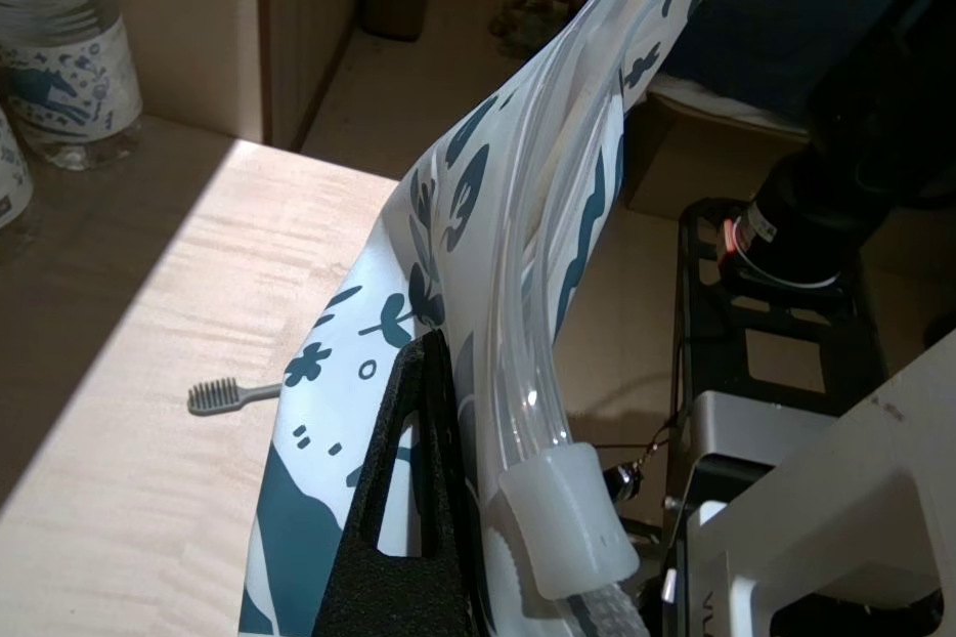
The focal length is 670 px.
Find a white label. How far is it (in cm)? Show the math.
Pixel: (73, 83)
Edge pixels: (60, 47), (77, 143)
Size in pixels = √((77 - 60)² + (143 - 47)²) = 97 px
Actual size ≈ 5.3 cm
Depth = focal length · actual size / size in pixels = 670 · 5.3 / 97 = 36.6 cm
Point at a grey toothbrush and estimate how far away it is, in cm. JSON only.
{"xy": [218, 397], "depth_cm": 31.5}
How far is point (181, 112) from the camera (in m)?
0.424
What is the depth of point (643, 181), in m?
1.547
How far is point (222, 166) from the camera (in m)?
0.412
